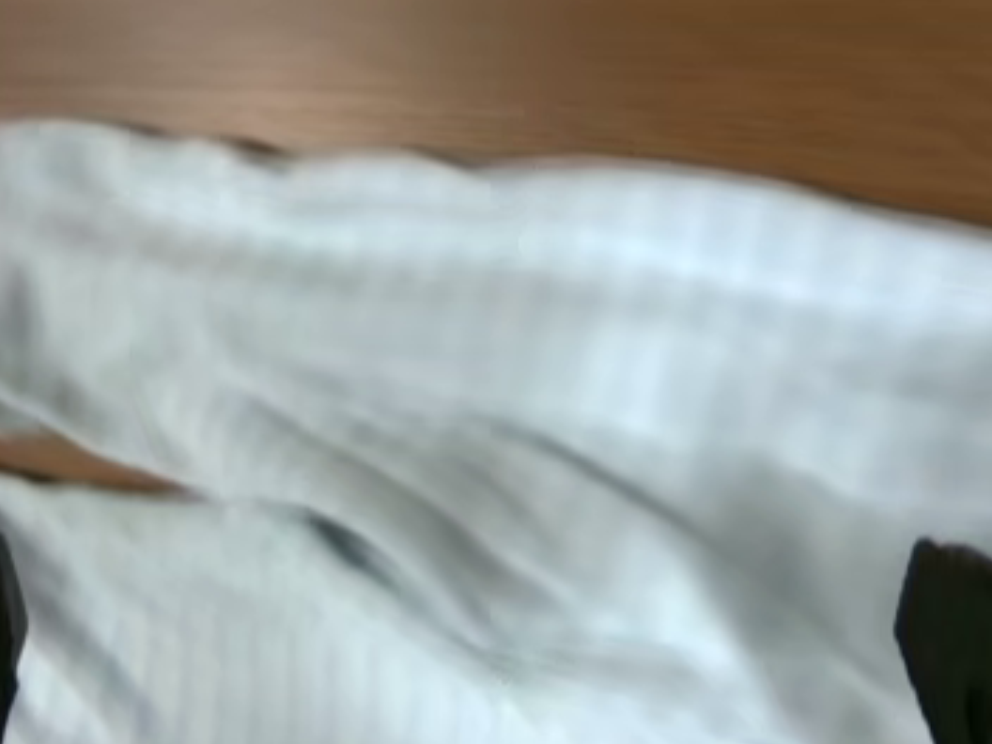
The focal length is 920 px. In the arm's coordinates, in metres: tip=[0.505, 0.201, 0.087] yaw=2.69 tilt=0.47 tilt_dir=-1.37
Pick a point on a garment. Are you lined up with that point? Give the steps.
Garment: pixel (576, 407)
Going straight down, the gripper lands at: (621, 392)
Gap right in the picture: about -0.009 m
Gap up in the picture: about -0.003 m
Picture right, in the arm's axes = (cos(yaw), sin(yaw)) = (cos(2.69), sin(2.69)) = (-0.900, 0.436)
Picture up, in the arm's axes = (-sin(yaw), cos(yaw)) = (-0.436, -0.900)
Move = gap right * picture right + gap up * picture up = -0.009 * (-0.900, 0.436) + (-0.003) * (-0.436, -0.900) = (0.009, -0.001) m
Target = tip + move = (0.505, 0.201) + (0.009, -0.001) = (0.514, 0.200) m
Length of the move = sqrt(0.009^2 + (-0.001)^2) = 0.009 m
Lined up (within 0.02 m)? 0.009 < 0.02, so yes
